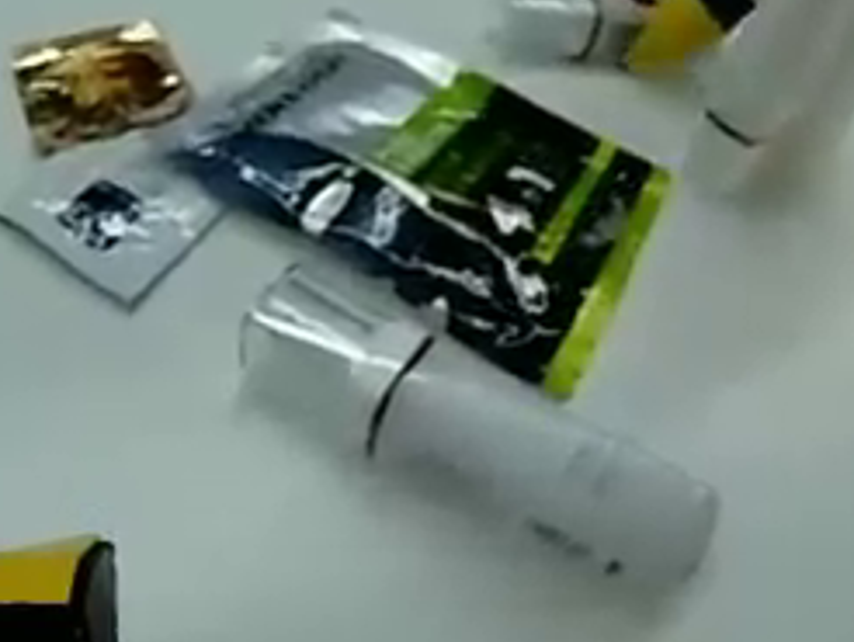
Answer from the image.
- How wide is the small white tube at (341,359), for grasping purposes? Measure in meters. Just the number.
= 0.029
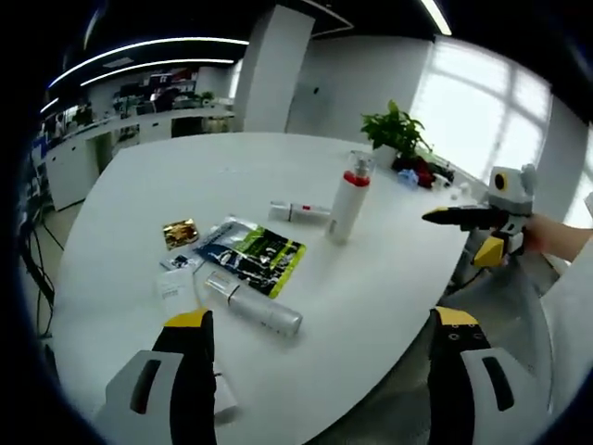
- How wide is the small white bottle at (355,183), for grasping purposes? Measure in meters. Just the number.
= 0.044
